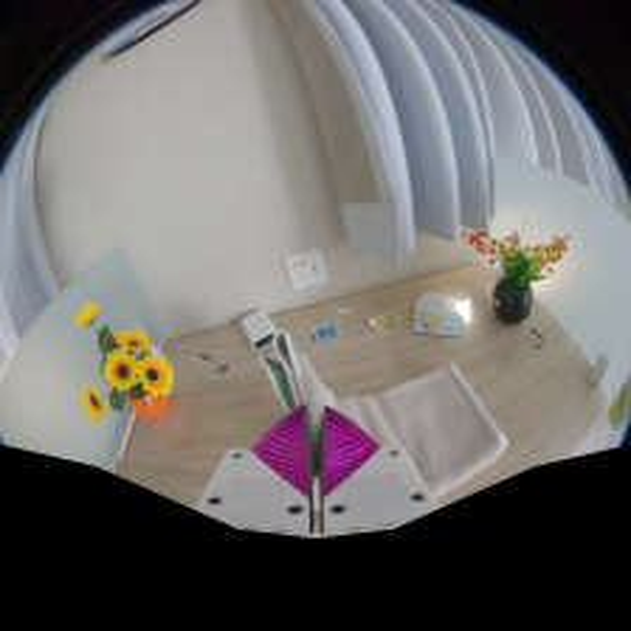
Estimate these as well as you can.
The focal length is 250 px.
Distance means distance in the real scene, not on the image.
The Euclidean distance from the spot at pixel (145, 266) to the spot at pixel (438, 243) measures 76.7 cm.
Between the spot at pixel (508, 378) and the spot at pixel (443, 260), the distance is 39.3 cm.
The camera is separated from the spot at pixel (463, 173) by 38.3 cm.
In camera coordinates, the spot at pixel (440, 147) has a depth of 32.6 cm.
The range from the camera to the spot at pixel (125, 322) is 46.8 cm.
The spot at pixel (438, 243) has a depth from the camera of 57.6 cm.
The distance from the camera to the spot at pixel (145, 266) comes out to 51.3 cm.
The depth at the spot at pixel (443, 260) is 60.8 cm.
